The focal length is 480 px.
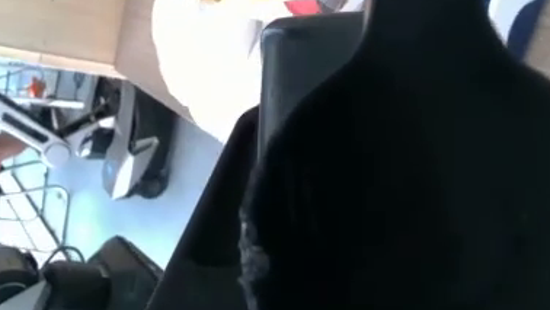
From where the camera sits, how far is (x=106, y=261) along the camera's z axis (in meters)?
0.64

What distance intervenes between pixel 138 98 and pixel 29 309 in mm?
1447

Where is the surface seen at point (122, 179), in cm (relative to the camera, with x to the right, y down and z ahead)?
(-59.6, 9.6, 191.9)

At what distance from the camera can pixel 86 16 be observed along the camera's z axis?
769mm

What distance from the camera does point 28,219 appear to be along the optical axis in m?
3.14

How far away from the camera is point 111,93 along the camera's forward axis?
2067 millimetres

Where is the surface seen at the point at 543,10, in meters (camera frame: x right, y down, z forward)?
(0.170, -0.091, 0.288)

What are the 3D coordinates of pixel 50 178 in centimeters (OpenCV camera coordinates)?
(-141.6, 14.6, 309.5)

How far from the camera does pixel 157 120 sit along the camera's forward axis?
1.95 metres

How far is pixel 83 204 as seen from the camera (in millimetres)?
2665

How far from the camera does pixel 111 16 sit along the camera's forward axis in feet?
2.59

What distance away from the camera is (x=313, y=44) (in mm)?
88

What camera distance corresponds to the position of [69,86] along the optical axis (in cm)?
276.9
